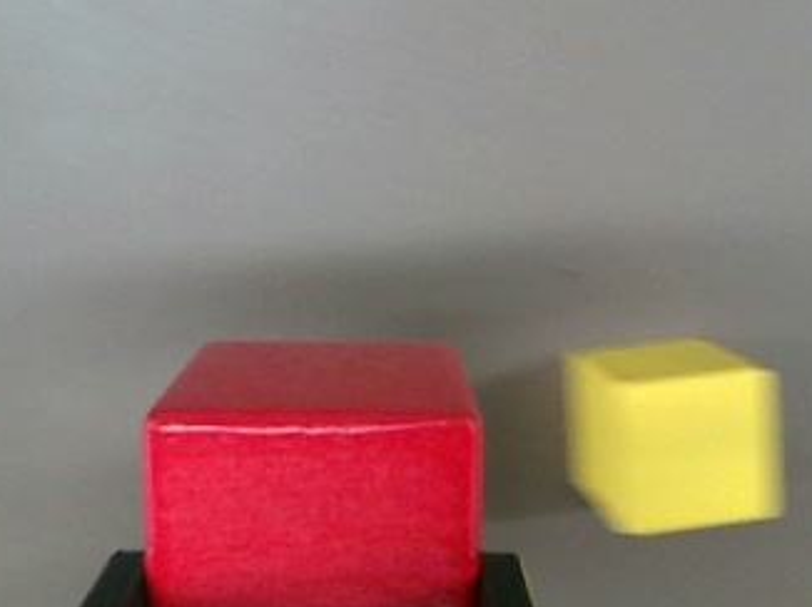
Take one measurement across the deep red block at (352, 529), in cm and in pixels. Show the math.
True size: about 4.8 cm
Endpoints: (145, 529), (479, 529)
Size in pixels = 479 - 145 = 334 px
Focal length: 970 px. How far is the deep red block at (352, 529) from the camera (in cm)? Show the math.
Distance = focal length * true size / size in pixels = 970 * 4.8 / 334 = 13.9 cm
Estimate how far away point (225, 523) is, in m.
0.136
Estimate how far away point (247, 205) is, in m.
0.315
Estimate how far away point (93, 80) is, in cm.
30.5
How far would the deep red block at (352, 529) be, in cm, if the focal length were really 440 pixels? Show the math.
Distance = focal length * true size / size in pixels = 440 * 4.8 / 334 = 6.3 cm
